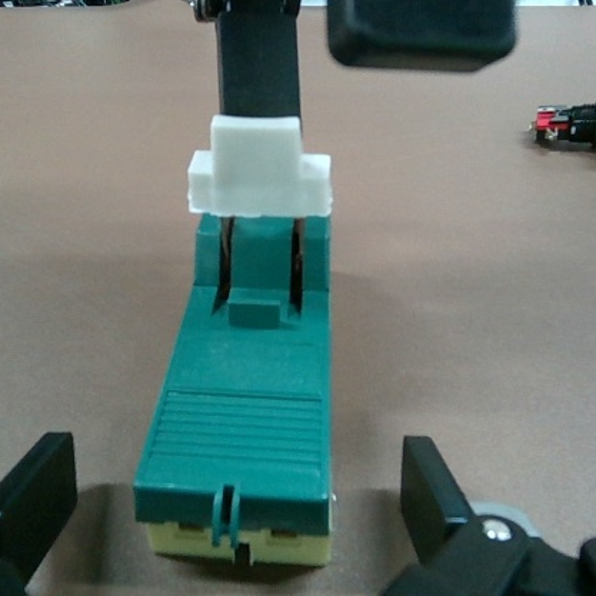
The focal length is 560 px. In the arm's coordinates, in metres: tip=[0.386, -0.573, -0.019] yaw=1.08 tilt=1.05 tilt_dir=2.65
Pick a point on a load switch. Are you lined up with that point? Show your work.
Load switch: at (240, 396)
Where the gripper would land if it went straight down: (238, 468)
Error right in the image ≈ 0.003 m
Error up in the image ≈ -0.006 m (measured parallel to the ground, though from here the point appears above the landing spot)
Image right, in the arm's axes = (cos(yaw), sin(yaw)) = (cos(1.08), sin(1.08)) = (0.471, 0.882)
Image up, in the arm's axes = (-sin(yaw), cos(yaw)) = (-0.882, 0.471)
Move = error right × image right + error up × image up = 0.003 × (0.471, 0.882) + (-0.006) × (-0.882, 0.471) = (0.007, 0.000) m
Goal = tip + move = (0.386, -0.573) + (0.007, 0.000) = (0.393, -0.573) m
Length of the move = √(0.007² + 0.000²) = 0.007 m
Lined up (within 0.02 m)? 0.007 < 0.02, so yes
